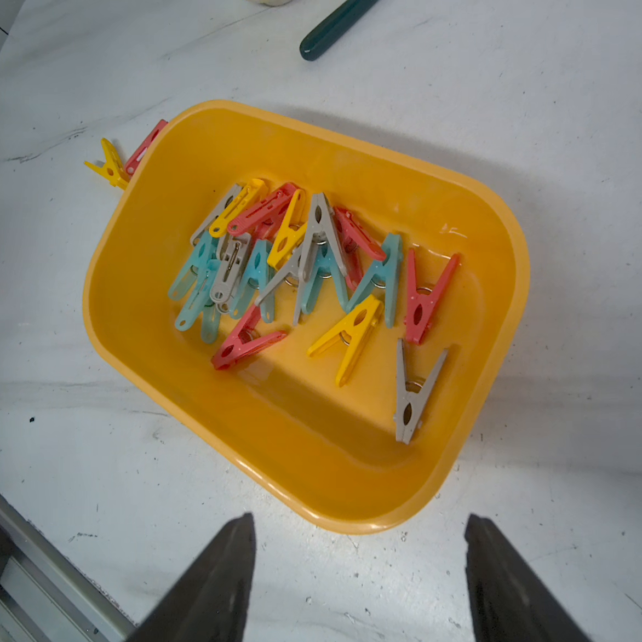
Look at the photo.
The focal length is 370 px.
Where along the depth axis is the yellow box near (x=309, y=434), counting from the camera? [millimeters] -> 237 mm
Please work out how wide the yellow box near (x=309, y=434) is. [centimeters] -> 17 cm
